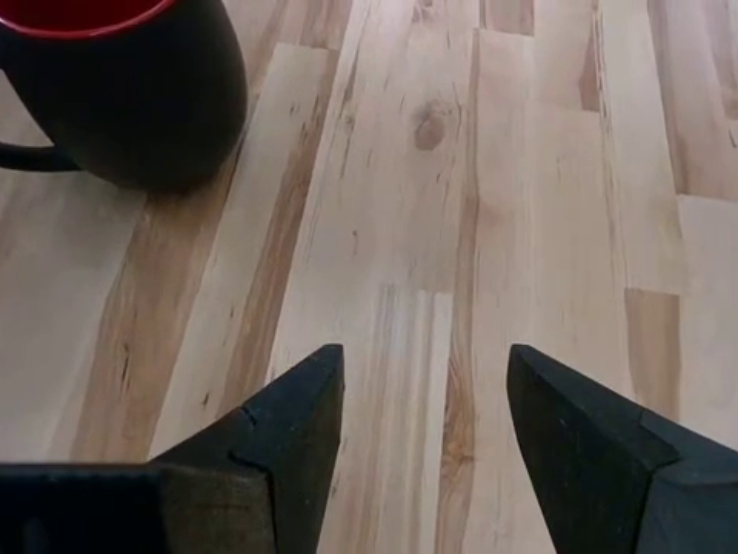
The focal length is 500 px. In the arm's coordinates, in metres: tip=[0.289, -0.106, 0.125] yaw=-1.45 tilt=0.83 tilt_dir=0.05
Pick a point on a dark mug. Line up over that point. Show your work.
Dark mug: at (123, 68)
Where the gripper would land: (389, 459)
Gap right in the image ≈ -0.115 m
Gap up in the image ≈ 0.135 m
Image right, in the arm's axes = (cos(yaw), sin(yaw)) = (cos(-1.45), sin(-1.45)) = (0.121, -0.993)
Image up, in the arm's axes = (-sin(yaw), cos(yaw)) = (0.993, 0.121)
Move = gap right × image right + gap up × image up = -0.115 × (0.121, -0.993) + 0.135 × (0.993, 0.121) = (0.120, 0.131) m
Goal = tip + move = (0.289, -0.106) + (0.120, 0.131) = (0.409, 0.025) m
Length of the move = √(0.120² + 0.131²) = 0.178 m
Lined up before the move (within 0.02 m)? 0.178 ≥ 0.02, so no
